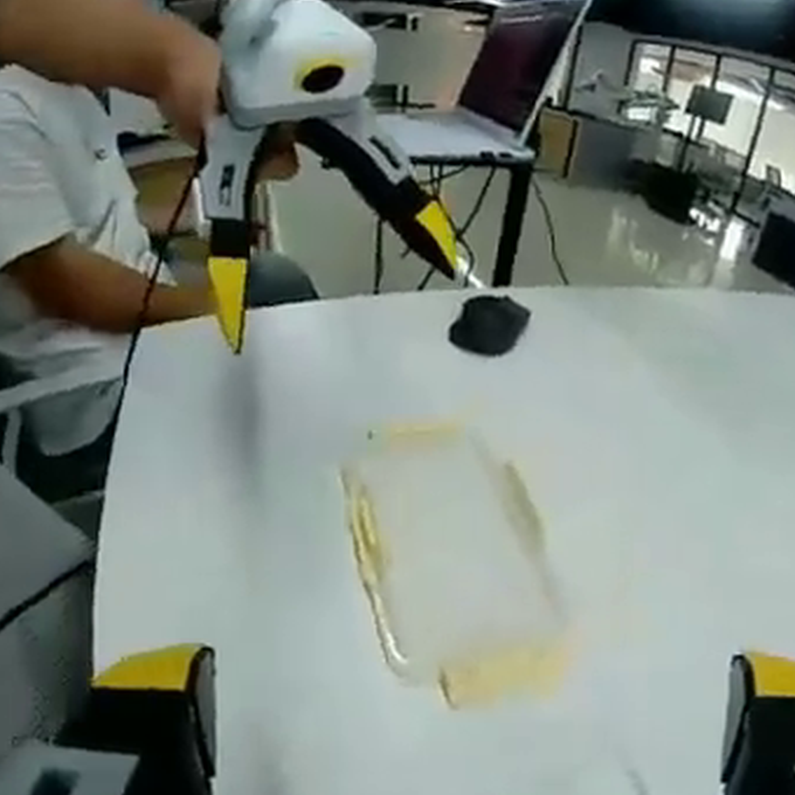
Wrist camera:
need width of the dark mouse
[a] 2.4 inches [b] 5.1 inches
[a] 2.4 inches

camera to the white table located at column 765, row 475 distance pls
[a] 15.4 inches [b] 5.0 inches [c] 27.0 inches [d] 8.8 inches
[a] 15.4 inches

